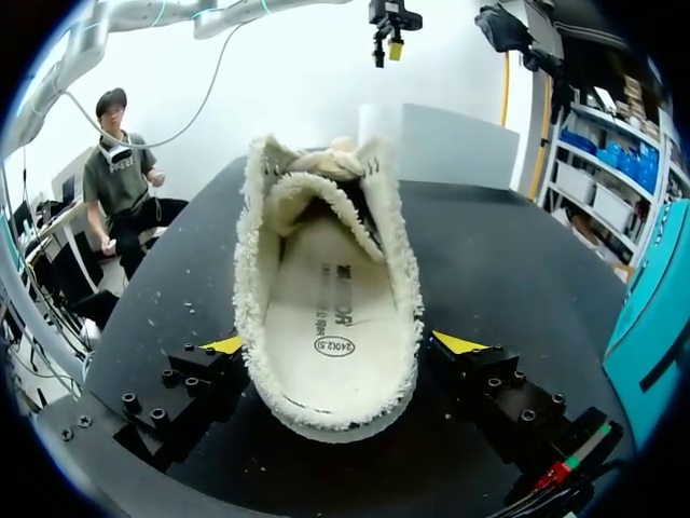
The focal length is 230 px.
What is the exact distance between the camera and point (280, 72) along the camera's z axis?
1037 mm

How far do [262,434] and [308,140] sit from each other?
5.093 feet

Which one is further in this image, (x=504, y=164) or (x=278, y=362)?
(x=504, y=164)

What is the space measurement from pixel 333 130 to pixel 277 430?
156.5 centimetres

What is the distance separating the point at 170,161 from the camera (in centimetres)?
116.9

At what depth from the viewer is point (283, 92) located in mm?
1124

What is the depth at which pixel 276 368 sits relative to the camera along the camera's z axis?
7.4cm

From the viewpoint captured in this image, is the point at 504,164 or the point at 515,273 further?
the point at 504,164

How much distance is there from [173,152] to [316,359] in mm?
1789

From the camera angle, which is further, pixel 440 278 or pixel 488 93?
pixel 488 93

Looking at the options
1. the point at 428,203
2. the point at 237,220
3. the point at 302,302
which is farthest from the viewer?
the point at 428,203

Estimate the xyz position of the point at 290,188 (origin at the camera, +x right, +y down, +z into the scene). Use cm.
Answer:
(-3.1, -3.7, 11.7)

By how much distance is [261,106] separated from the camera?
1.147 metres

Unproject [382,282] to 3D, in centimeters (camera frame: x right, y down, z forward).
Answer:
(1.8, 1.3, 11.7)

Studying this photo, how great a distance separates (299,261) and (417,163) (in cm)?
32.4

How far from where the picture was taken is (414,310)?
0.086 meters

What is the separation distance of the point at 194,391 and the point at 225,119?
1.608 metres

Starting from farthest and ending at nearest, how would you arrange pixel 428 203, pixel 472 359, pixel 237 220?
pixel 428 203 → pixel 237 220 → pixel 472 359

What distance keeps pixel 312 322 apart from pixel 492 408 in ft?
0.270

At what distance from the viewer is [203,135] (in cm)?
114.7

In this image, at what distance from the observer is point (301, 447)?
0.074 metres

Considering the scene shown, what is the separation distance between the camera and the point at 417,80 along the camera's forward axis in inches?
46.22

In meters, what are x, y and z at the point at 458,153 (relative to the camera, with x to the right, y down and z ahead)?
(0.209, -0.192, 0.359)
